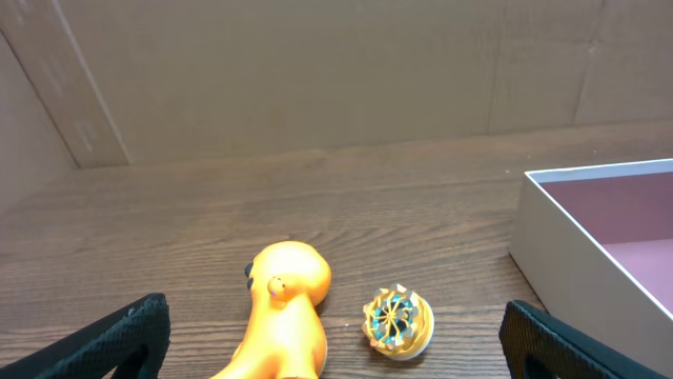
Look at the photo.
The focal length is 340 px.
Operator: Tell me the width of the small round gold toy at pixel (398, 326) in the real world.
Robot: about 50 mm
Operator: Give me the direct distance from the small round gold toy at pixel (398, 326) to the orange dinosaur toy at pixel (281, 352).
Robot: about 88 mm
